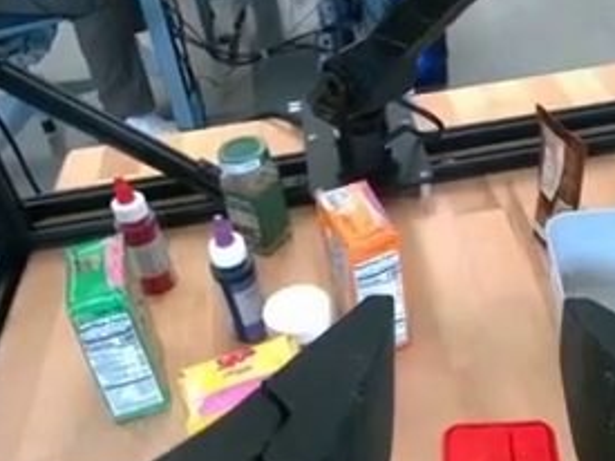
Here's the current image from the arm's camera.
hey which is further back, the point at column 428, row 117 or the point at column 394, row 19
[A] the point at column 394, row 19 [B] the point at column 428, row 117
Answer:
[B] the point at column 428, row 117
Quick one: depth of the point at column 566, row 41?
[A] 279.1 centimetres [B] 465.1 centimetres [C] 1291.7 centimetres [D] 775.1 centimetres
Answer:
[A] 279.1 centimetres
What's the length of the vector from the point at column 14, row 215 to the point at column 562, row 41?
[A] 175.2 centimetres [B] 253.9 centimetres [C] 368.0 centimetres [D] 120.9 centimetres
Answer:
[B] 253.9 centimetres
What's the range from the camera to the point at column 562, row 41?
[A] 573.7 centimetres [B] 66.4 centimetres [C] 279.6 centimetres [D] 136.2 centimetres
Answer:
[C] 279.6 centimetres
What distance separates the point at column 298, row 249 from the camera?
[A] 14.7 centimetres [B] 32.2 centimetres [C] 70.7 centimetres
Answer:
[C] 70.7 centimetres
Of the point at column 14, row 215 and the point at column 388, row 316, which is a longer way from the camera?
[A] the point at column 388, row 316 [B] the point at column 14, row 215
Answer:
[B] the point at column 14, row 215
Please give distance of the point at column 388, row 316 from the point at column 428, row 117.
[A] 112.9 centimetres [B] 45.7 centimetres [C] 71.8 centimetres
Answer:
[C] 71.8 centimetres
